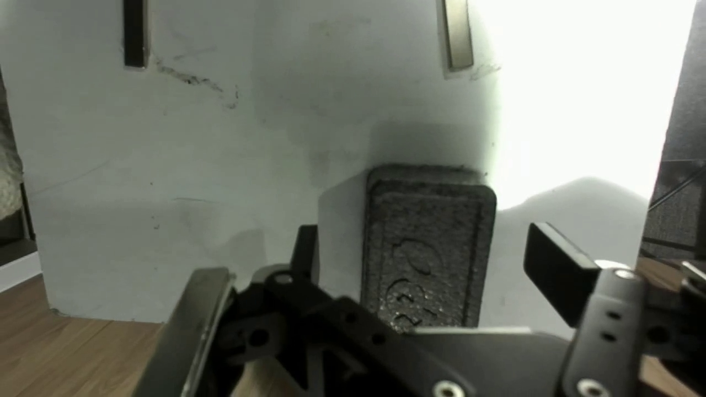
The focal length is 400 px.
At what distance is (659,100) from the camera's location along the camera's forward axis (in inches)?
6.40

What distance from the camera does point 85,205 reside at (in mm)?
205

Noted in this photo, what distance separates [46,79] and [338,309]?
0.191m

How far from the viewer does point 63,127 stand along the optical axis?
0.197m

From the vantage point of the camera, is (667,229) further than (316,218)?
Yes

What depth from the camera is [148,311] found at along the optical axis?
215 mm

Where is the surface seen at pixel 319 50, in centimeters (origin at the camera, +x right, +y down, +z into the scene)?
(-1.4, -6.4, 17.4)

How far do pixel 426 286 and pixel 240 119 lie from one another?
11.1cm

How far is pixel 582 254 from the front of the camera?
133mm

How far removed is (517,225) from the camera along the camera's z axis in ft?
0.599

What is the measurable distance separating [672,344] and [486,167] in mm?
90

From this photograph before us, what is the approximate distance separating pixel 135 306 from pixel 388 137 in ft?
0.526

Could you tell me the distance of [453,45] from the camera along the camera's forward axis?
0.544 feet

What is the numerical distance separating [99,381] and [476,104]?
62.8 centimetres

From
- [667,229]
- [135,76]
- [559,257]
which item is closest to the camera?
[559,257]

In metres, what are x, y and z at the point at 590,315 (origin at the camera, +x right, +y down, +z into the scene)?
(0.055, 0.027, 0.093)

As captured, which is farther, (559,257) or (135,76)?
(135,76)

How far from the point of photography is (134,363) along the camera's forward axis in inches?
23.48

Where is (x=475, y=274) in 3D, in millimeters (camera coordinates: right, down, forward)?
(49, 30, 162)

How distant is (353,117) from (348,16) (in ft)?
0.136

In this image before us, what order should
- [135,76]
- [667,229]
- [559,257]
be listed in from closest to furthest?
[559,257]
[135,76]
[667,229]

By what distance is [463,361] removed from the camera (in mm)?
85
